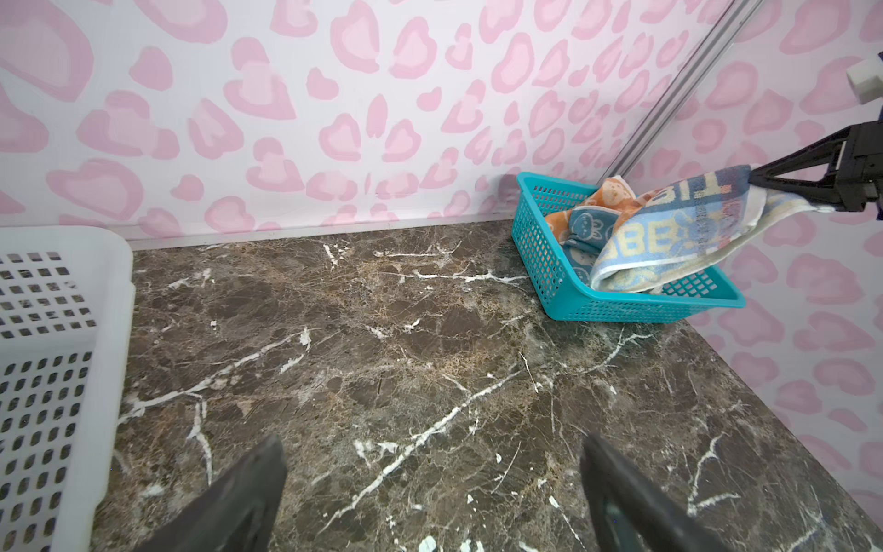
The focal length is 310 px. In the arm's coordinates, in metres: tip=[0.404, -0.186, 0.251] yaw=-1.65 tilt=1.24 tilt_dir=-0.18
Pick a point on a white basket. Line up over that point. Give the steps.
White basket: pixel (65, 269)
Where the gripper would land: (346, 543)
Offset right in the picture ~ -0.263 m
Offset up in the picture ~ 0.154 m
Picture right, in the arm's axes = (cos(yaw), sin(yaw)) = (cos(-1.65), sin(-1.65)) = (-0.079, -0.997)
Picture up, in the arm's axes = (-sin(yaw), cos(yaw)) = (0.997, -0.079)
Move = offset right * picture right + offset up * picture up = -0.263 * (-0.079, -0.997) + 0.154 * (0.997, -0.079) = (0.174, 0.250) m
New position = tip + move = (0.404, -0.186) + (0.174, 0.250) = (0.578, 0.064) m
Distance to move = sqrt(0.174**2 + 0.250**2) = 0.305 m
Lined up before moving (within 0.02 m)? 0.305 >= 0.02, so no
